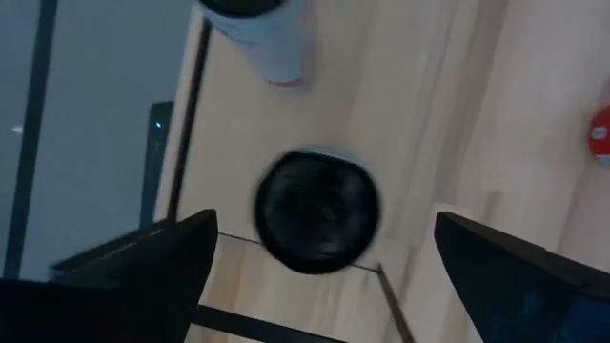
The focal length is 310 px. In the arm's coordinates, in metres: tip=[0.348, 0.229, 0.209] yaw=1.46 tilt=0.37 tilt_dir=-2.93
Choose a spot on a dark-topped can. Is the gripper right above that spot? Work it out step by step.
Dark-topped can: pixel (317, 210)
Going straight down, the gripper lands at: (337, 221)
Offset right in the picture ~ -0.008 m
Offset up in the picture ~ 0.004 m
Picture right, in the arm's axes = (cos(yaw), sin(yaw)) = (cos(1.46), sin(1.46)) = (0.111, 0.994)
Picture up, in the arm's axes = (-sin(yaw), cos(yaw)) = (-0.994, 0.111)
Move = offset right * picture right + offset up * picture up = -0.008 * (0.111, 0.994) + 0.004 * (-0.994, 0.111) = (-0.005, -0.008) m
Target = tip + move = (0.348, 0.229) + (-0.005, -0.008) = (0.343, 0.221) m
Distance to move = sqrt((-0.005)**2 + (-0.008)**2) = 0.009 m
Lined up (within 0.02 m)? 0.009 < 0.02, so yes
